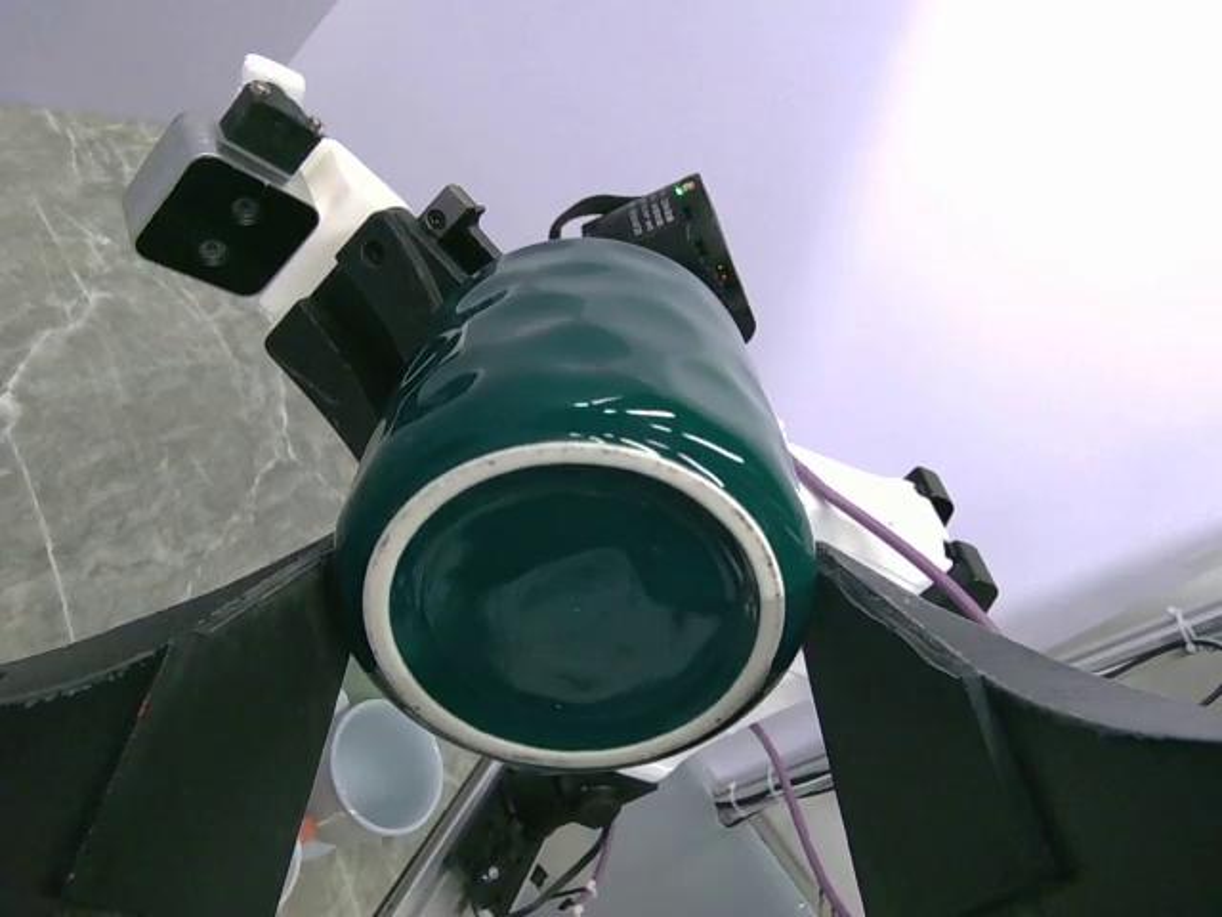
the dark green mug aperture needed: 7.5cm
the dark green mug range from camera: 11.6cm
